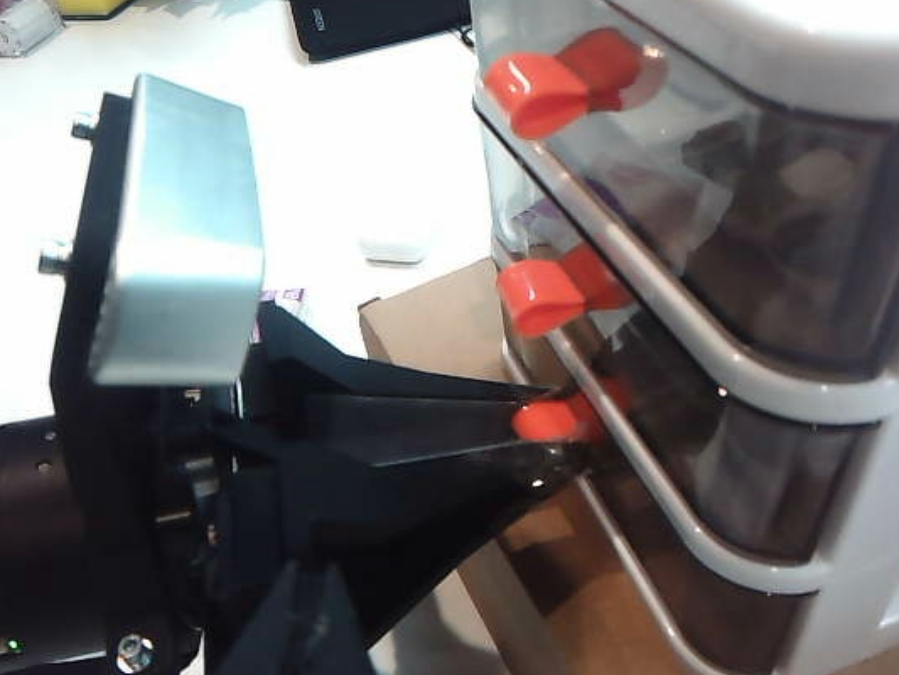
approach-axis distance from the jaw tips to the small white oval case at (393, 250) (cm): 34.0
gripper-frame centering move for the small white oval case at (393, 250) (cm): right 0.7 and down 13.2
